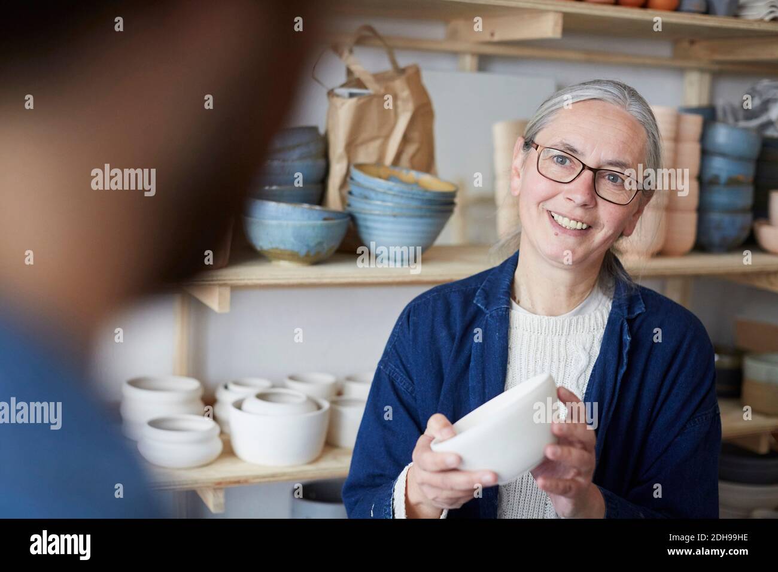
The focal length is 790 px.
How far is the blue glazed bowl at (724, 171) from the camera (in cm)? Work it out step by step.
Edges: (700, 168), (755, 173)
True size ≈ 8.8 cm
Size in pixels = √((755 − 700)² + (173 − 168)²) = 55 px
Depth = focal length × true size ÷ size in pixels = 790 × 8.8 ÷ 55 = 126.4 cm
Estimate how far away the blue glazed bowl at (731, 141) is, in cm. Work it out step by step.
Edges: (702, 135), (761, 147)
True size ≈ 9.5 cm
Size in pixels = √((761 − 702)² + (147 − 135)²) = 60 px
Depth = focal length × true size ÷ size in pixels = 790 × 9.5 ÷ 60 = 125.1 cm
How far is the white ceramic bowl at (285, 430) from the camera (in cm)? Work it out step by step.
Edges: (229, 433), (327, 433)
True size ≈ 12.5 cm
Size in pixels = 327 − 229 = 98 px
Depth = focal length × true size ÷ size in pixels = 790 × 12.5 ÷ 98 = 100.8 cm
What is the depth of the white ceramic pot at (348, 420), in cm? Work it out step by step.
Edges: (349, 397), (337, 448)
True size ≈ 7.1 cm
Size in pixels = √((349 − 337)² + (448 − 397)²) = 52 px
Depth = focal length × true size ÷ size in pixels = 790 × 7.1 ÷ 52 = 107.9 cm
